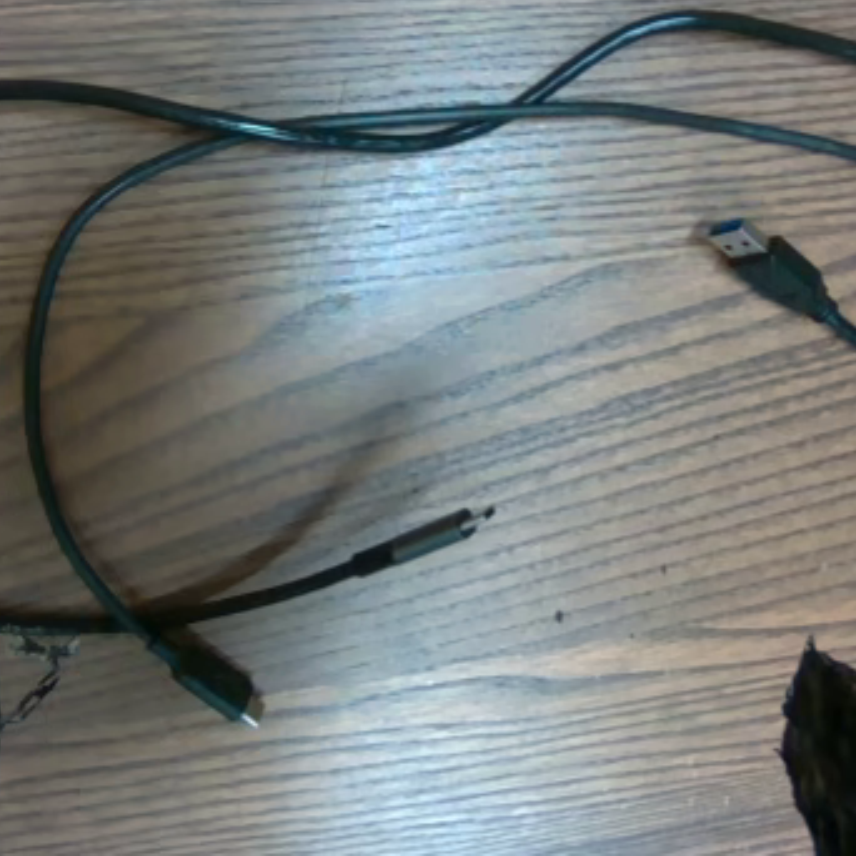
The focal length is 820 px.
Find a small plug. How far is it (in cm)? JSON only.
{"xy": [769, 266], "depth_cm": 23.9}
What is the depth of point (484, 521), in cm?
24.9
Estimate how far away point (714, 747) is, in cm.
27.4
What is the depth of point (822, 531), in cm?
26.6
